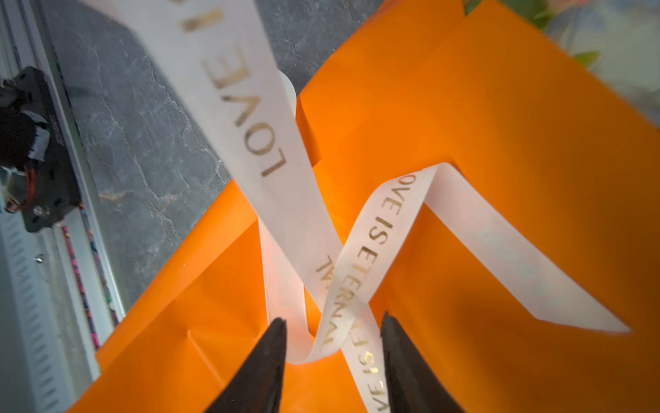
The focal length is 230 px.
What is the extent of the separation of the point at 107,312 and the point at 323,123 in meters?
0.288

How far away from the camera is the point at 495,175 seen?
0.134 meters

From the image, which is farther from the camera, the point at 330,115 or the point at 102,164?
the point at 102,164

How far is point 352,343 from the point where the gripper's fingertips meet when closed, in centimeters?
5.3

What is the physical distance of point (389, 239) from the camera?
4.52 inches

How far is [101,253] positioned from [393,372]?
32.0cm

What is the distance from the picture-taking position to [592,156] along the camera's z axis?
0.119m

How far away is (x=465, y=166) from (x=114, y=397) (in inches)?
9.18

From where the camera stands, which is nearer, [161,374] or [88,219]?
[161,374]

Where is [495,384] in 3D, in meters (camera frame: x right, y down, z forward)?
(0.089, 0.095, 0.127)

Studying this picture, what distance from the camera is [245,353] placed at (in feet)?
0.518

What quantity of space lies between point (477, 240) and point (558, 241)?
3.7 centimetres

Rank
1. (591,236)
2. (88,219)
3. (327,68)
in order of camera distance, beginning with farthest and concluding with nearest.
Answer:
(88,219) > (327,68) > (591,236)

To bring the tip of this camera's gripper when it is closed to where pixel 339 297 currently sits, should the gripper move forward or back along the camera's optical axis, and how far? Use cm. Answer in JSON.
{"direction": "forward", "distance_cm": 2.5}

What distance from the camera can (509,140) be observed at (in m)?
0.132

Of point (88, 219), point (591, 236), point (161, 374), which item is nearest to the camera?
point (591, 236)

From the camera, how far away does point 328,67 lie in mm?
184

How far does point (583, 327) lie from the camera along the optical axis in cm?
11.8

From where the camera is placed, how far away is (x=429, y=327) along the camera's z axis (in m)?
0.138

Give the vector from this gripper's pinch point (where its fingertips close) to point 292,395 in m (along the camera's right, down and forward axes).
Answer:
(-0.027, 0.072, 0.060)

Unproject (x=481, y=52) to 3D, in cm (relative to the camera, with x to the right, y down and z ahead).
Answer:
(8.8, -8.2, 13.8)

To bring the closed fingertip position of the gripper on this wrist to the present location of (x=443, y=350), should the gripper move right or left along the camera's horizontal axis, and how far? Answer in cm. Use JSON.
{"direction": "right", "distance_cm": 6.5}

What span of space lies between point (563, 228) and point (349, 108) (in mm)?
143

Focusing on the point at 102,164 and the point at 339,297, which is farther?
the point at 102,164

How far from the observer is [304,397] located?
15.2cm

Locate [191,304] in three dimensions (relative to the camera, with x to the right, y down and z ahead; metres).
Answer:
(-0.090, 0.063, 0.147)

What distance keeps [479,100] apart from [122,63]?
0.381 m
